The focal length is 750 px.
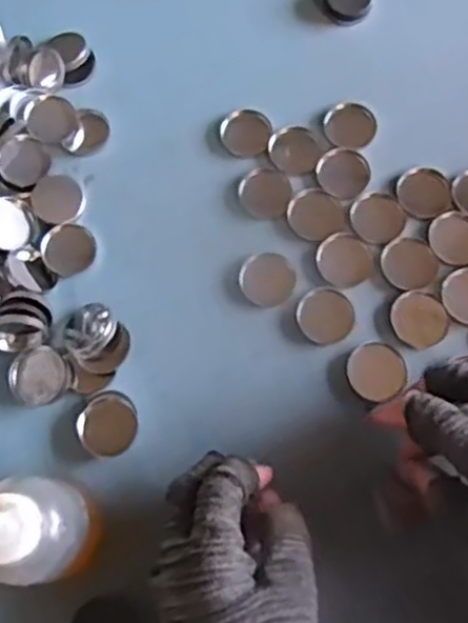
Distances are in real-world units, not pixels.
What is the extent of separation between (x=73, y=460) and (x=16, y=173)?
0.185 metres

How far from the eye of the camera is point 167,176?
1.617ft

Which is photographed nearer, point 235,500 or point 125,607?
point 235,500

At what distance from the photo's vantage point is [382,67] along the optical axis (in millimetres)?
509

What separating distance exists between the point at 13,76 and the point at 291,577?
35.7 centimetres

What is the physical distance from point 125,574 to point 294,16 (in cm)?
38.0

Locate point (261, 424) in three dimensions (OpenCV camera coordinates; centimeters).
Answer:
(1.6, 6.6, 46.6)

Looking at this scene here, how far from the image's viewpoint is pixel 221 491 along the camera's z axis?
1.280 feet

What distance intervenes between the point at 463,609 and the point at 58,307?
0.935ft

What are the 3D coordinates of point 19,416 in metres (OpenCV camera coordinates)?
(-0.127, 0.061, 0.454)

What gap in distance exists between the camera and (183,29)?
1.732 ft

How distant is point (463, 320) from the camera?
466mm

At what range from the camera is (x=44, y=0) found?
53.4 cm

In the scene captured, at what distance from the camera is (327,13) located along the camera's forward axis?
0.515 m

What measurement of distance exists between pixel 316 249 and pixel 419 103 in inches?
5.16

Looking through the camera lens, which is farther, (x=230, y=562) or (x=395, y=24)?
(x=395, y=24)

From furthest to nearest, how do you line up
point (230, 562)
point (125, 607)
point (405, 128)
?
point (405, 128)
point (125, 607)
point (230, 562)

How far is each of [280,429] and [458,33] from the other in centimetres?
30.1

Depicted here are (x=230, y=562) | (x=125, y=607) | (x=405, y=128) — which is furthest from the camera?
(x=405, y=128)

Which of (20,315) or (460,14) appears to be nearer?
(20,315)

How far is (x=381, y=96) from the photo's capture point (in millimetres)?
502

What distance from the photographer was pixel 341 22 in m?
0.516

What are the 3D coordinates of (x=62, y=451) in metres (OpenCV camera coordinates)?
(-0.100, 0.081, 0.453)
